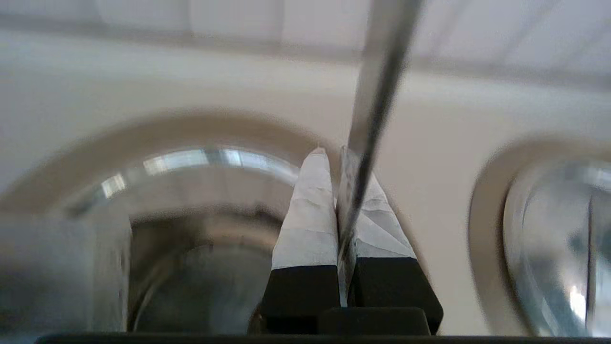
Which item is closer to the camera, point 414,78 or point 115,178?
point 115,178

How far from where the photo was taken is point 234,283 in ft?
0.700

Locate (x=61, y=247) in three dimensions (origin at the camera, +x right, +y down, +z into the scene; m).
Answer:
(-0.161, 0.047, 0.202)

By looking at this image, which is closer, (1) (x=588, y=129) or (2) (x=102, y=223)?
(2) (x=102, y=223)

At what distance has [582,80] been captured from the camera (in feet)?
1.165

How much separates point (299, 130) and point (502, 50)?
0.711 feet

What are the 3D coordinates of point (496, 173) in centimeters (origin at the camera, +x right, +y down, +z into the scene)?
(18.2, -0.2, 29.5)

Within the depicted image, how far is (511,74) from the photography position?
0.329 m

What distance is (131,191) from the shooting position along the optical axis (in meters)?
0.231

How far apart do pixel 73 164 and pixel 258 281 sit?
0.548 feet

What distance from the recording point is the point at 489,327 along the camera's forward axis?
0.226 m

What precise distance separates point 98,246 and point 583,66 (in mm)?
490

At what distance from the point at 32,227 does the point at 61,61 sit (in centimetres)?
15.3

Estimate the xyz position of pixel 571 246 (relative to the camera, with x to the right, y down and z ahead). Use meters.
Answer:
(0.229, 0.061, 0.266)

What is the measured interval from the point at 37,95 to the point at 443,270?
364 millimetres

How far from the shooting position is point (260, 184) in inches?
9.99

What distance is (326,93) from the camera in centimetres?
30.7

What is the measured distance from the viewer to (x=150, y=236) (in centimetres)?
21.9

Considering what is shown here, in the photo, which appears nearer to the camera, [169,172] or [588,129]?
[169,172]

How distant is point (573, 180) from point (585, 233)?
0.057 metres

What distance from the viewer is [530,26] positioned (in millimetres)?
284
